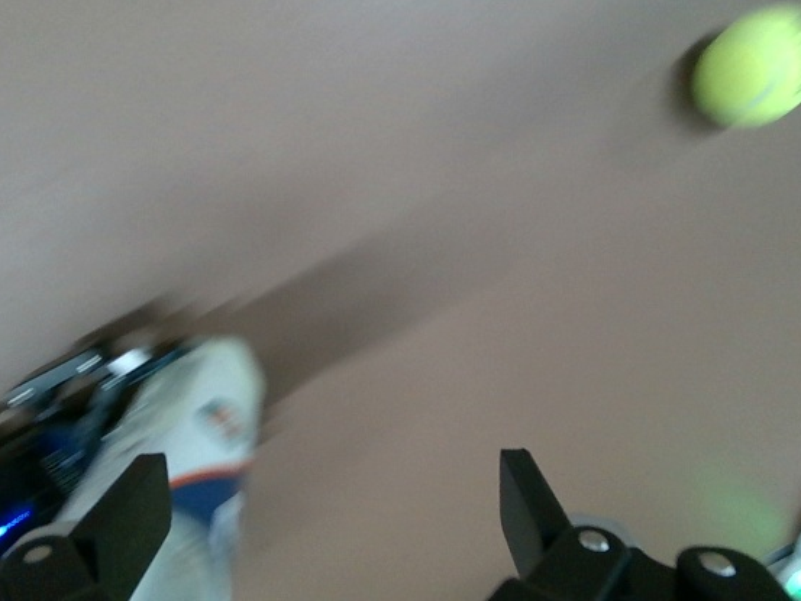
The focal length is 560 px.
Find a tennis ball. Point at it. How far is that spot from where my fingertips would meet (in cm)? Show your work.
Where the fingertips would meet: at (336, 459), depth ≈ 16.4 cm
Tennis ball: at (769, 58), depth ≈ 34.1 cm
Forward = object depth − fingertip depth = 34.1 − 16.4 = 17.7 cm
Right of the fingertips ≈ 25.5 cm
Down from the fingertips ≈ -18.1 cm
Total distance = √(forward² + right² + down²) = √(17.7² + 25.5² + (-18.1)²) = 35.9 cm
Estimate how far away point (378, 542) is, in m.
0.476
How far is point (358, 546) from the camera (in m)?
0.475
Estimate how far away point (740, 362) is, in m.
0.471
